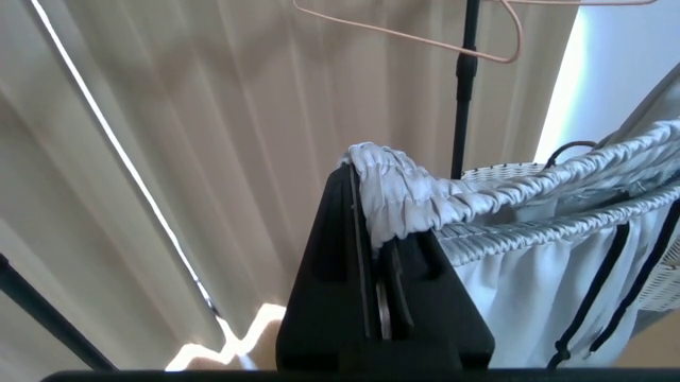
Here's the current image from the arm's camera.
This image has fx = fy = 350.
From this vantage point, how far off is pixel 136,244, in mm? Roughly is fine. -> 768
Compared with pixel 132,156, is pixel 544,111 farther from the camera? -> Yes.
What distance is pixel 130,92 from the camera at, in mm? Roughly is fine. -> 603
closer to camera: pixel 191,193 or pixel 81,117? -> pixel 81,117
Is pixel 199,167 nearer than 1500 mm to the camera or not? -> Yes.
